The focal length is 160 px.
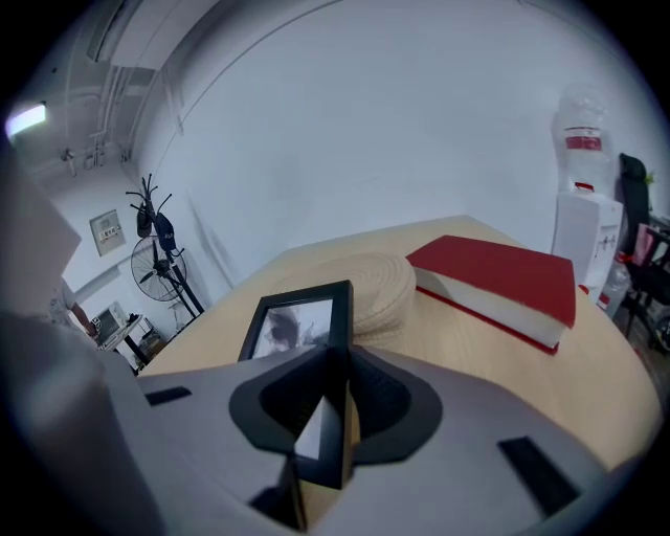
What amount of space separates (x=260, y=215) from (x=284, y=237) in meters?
0.21

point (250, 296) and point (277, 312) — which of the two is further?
point (250, 296)

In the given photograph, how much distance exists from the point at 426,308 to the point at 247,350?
24.9 cm

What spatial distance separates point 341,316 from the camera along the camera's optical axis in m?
0.12

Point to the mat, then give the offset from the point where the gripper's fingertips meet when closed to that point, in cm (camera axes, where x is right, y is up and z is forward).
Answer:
(382,282), offset (5.8, 3.9, 7.1)

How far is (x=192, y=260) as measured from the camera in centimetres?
144.3

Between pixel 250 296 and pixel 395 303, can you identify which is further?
pixel 250 296

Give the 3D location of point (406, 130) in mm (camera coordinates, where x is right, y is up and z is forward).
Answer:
(283, 581, 498)

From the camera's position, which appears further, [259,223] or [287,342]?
[259,223]

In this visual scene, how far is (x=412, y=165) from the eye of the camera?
0.57 metres

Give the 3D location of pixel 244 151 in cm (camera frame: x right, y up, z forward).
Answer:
(-55.4, 70.3, 72.1)

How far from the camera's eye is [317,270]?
226mm

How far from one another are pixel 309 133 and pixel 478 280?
858 millimetres

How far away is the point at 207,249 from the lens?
124.7 centimetres

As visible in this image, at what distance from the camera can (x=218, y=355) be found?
25.9cm

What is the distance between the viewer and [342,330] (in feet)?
0.38

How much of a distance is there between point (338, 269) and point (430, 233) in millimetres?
441

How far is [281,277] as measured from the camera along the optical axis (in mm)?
554
